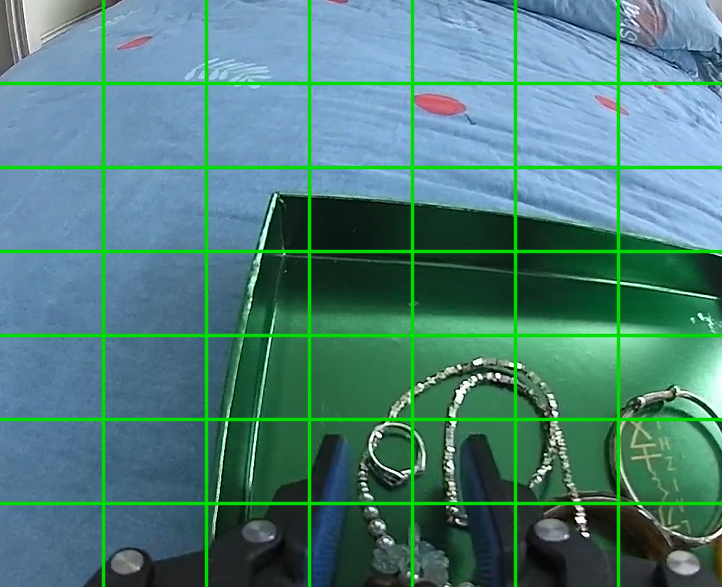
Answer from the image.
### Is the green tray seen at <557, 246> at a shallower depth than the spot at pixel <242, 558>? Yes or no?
No

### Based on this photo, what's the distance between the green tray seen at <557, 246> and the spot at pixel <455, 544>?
13.5 cm

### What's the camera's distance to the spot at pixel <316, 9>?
53.3 cm

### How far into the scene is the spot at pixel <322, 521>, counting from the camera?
8.2 cm

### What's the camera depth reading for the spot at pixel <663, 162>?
33.7 cm

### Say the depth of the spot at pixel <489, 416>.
14.9 cm

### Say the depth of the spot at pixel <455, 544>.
11.8 cm

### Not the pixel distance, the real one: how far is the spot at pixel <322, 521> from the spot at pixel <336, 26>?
53.7 cm

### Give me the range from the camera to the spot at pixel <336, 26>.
47.2 cm

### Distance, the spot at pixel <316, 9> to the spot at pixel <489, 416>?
59.5 cm

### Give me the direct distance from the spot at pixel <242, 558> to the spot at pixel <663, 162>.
44.1 cm

